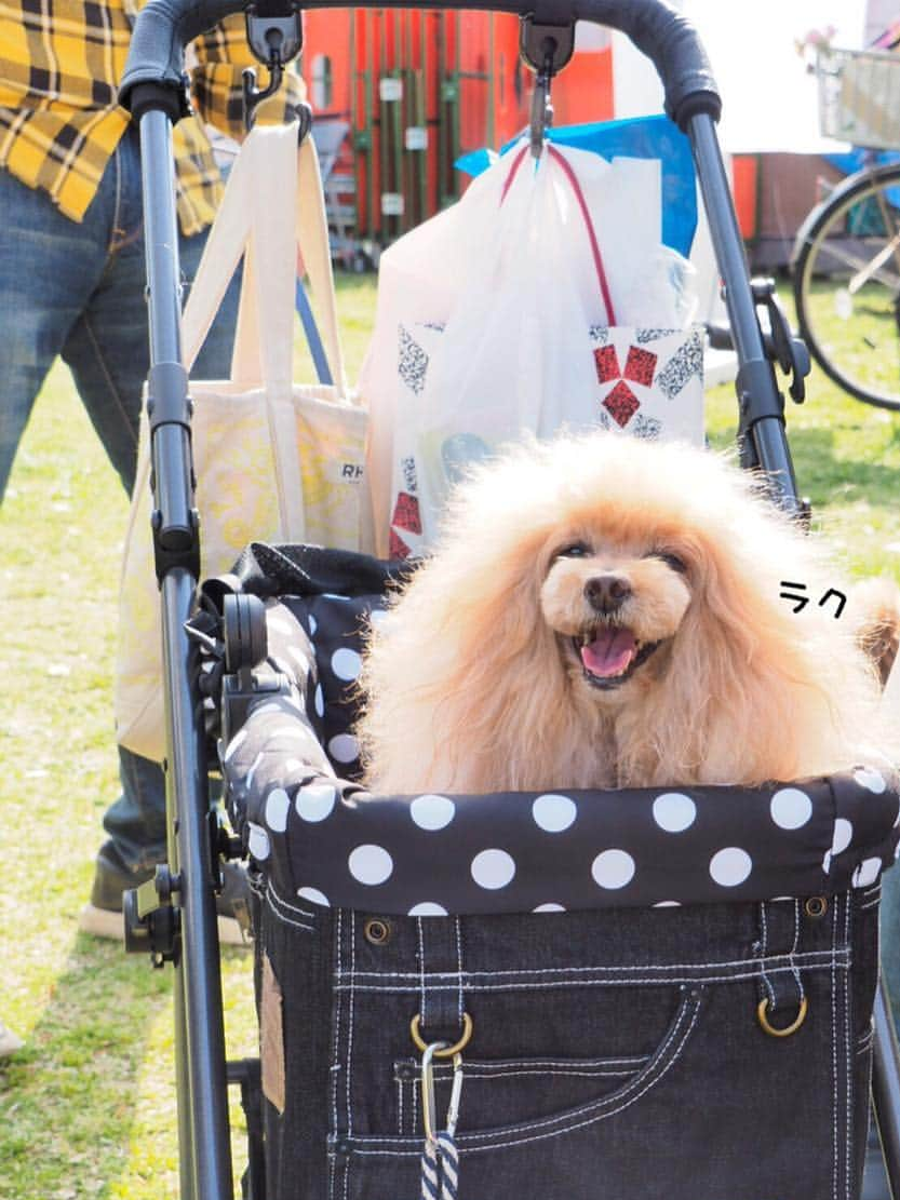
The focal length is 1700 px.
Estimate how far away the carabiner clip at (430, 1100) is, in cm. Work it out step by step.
Edges: (436, 1044), (436, 1143)
True size ≈ 8.0 cm
Size in the image = 1143 - 1044 = 99 px
Depth = focal length × true size / size in the image = 1700 × 8.0 / 99 = 137.4 cm
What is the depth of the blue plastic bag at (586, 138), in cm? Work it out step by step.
Edges: (455, 162), (692, 251)
True size ≈ 36.3 cm
Size in the image = √((692 - 455)² + (251 - 162)²) = 253 px
Depth = focal length × true size / size in the image = 1700 × 36.3 / 253 = 243.9 cm
